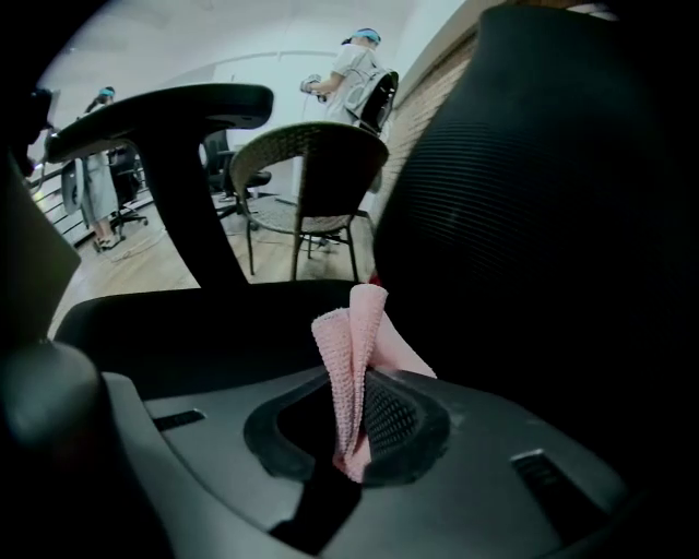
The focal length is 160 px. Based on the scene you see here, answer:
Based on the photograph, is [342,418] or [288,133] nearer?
[342,418]

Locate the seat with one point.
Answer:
(208, 328)

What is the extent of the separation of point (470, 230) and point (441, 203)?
0.106ft

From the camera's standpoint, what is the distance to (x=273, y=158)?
334mm

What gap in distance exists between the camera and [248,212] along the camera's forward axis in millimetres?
528

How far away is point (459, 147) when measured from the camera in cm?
9.6

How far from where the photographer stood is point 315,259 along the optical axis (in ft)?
3.795

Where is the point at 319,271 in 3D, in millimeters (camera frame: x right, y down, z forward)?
(-215, -52, 1049)

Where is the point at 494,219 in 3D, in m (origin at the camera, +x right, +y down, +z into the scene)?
(0.100, -0.042, 0.091)

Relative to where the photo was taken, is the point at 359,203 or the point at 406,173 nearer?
the point at 406,173

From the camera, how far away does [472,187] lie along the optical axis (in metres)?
0.097

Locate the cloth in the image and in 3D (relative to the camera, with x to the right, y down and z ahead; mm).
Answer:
(353, 351), at (0, 44, 96)

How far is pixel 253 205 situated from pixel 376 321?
2.417 ft

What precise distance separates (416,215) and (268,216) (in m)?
0.586

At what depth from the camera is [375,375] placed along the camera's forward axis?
0.089m

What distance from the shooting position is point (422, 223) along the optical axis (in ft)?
0.447

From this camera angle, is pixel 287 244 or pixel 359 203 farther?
pixel 287 244

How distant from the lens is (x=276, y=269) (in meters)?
0.980

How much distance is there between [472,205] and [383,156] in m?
0.496
